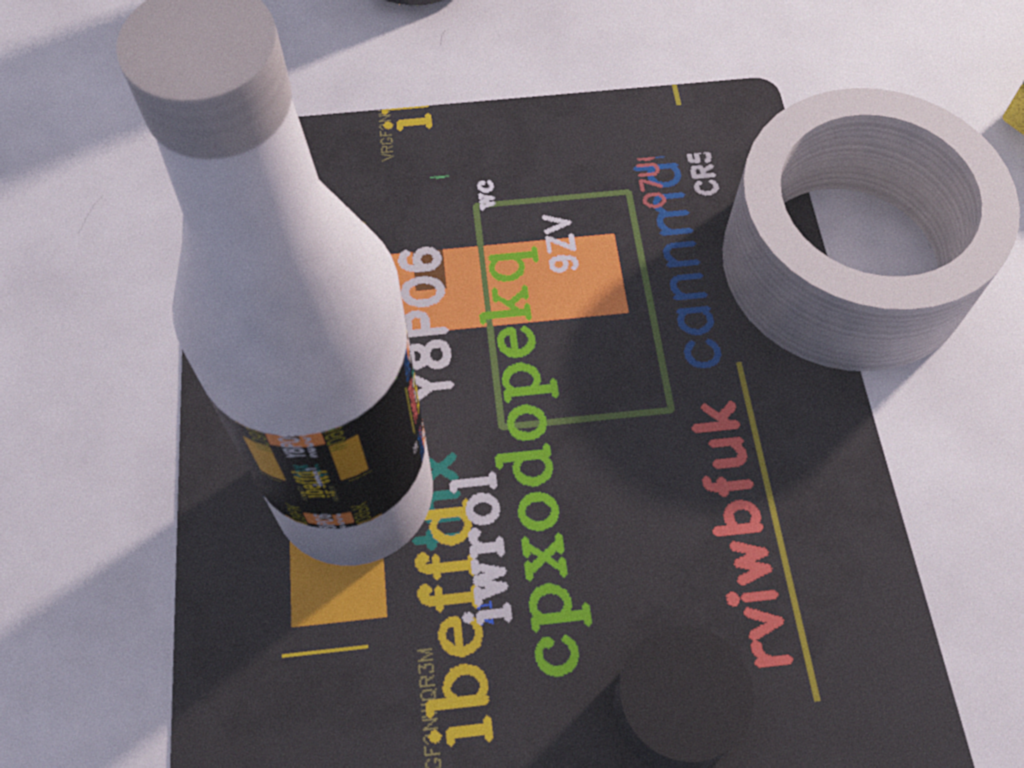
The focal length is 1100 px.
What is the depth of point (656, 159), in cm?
48.5
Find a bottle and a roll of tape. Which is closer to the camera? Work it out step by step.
Bottle: pixel (280, 286), depth: about 25.4 cm
Roll of tape: pixel (895, 170), depth: about 45.7 cm
Compare the depths: 25.4 < 45.7
Closer to the camera: bottle
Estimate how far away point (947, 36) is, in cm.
51.9
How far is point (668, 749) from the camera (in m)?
0.34
